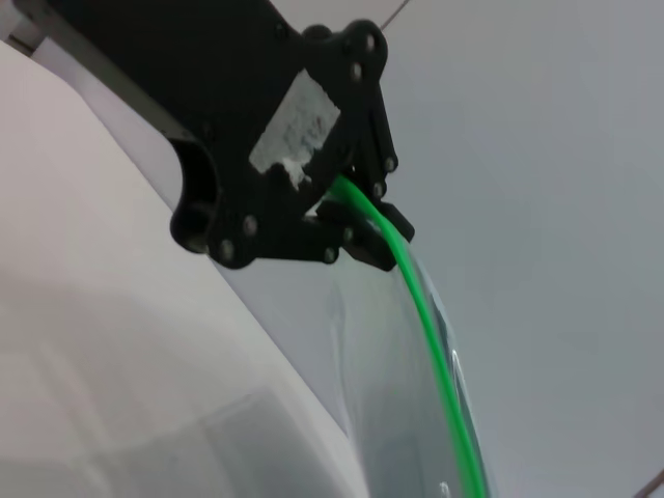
<question>Of the spot at pixel (321, 251) and the spot at pixel (95, 375), which one is farther from the camera?</question>
<answer>The spot at pixel (95, 375)</answer>
<question>Of the spot at pixel (534, 474) and the spot at pixel (183, 395), which one is farther from the camera?</question>
<answer>The spot at pixel (534, 474)</answer>
<question>Of the spot at pixel (334, 151) and the spot at pixel (628, 44), which one is farther from the camera?</question>
<answer>The spot at pixel (628, 44)</answer>
<question>Give me the range from the camera to the spot at pixel (488, 399). Roughly is fine.</question>
<answer>About 46 cm</answer>
<question>distance from the spot at pixel (488, 399) to the spot at pixel (534, 474)? Roughly is fine.</question>
<answer>About 6 cm</answer>
<question>what's the real distance the spot at pixel (321, 251) to the spot at pixel (183, 395)
Roughly is fine.</question>
<answer>About 18 cm</answer>
<question>How long would a straight line from the spot at pixel (628, 44) to the spot at pixel (334, 151) be? Roughly is fine.</question>
<answer>About 39 cm</answer>
